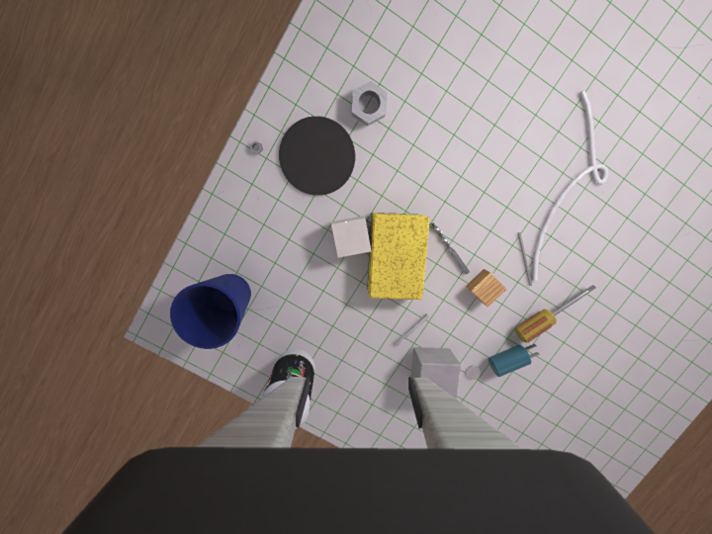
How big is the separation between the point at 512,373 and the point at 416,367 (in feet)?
0.478

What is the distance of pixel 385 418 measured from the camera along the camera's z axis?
1.684 feet

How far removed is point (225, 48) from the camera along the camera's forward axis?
1.191 meters

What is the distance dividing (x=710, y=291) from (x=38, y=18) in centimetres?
181.7

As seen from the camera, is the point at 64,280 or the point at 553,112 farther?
the point at 64,280

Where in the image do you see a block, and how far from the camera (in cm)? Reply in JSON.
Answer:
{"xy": [351, 236], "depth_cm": 41.9}

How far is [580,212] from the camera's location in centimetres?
46.3

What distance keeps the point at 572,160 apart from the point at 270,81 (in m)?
0.375

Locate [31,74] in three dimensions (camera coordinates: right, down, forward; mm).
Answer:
(-1055, -624, 1185)

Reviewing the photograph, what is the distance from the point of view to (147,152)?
124.7 centimetres

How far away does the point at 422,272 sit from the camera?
1.423ft

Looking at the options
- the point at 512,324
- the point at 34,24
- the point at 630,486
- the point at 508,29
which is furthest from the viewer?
the point at 34,24

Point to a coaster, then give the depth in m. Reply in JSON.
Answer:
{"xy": [316, 155], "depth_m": 0.433}

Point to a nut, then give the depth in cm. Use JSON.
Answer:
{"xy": [373, 92], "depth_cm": 41.0}

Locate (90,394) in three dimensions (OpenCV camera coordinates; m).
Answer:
(-1.033, 0.495, 1.421)

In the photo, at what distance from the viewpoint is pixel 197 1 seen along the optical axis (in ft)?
3.805

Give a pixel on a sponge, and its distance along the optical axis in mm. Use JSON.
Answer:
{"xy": [398, 255], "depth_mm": 428}

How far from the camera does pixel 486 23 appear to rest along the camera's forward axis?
41.4 centimetres

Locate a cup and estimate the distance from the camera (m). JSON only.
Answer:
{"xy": [211, 311], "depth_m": 0.448}

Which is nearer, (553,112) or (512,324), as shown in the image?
(553,112)

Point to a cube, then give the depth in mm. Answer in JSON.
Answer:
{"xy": [437, 367], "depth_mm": 446}

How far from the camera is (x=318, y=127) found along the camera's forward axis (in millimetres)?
427
